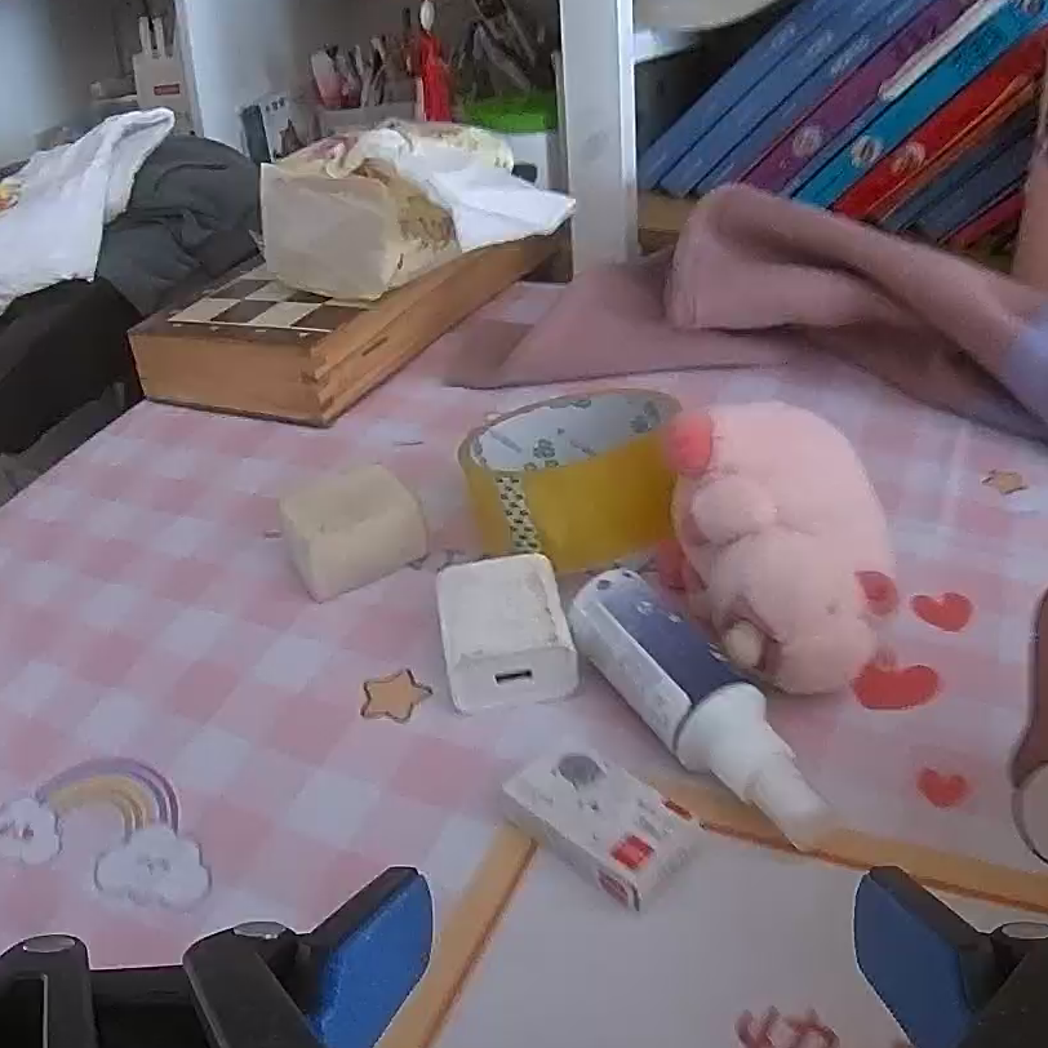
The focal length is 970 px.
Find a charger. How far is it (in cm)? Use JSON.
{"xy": [505, 633], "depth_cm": 32.5}
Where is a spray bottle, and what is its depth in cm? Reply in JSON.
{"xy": [670, 675], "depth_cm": 30.1}
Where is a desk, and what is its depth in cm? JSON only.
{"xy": [154, 598], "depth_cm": 38.0}
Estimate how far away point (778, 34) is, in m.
0.529
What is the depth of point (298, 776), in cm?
31.0
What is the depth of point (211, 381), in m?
0.486
